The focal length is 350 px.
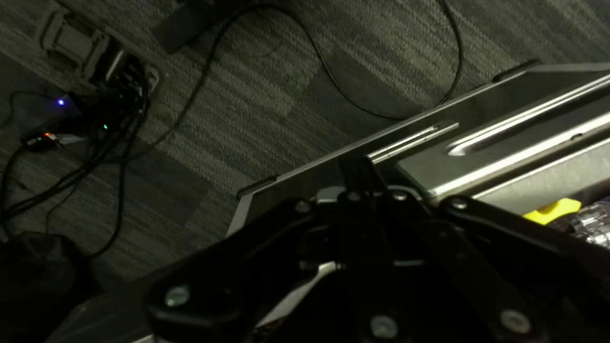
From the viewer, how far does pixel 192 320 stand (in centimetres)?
7.6
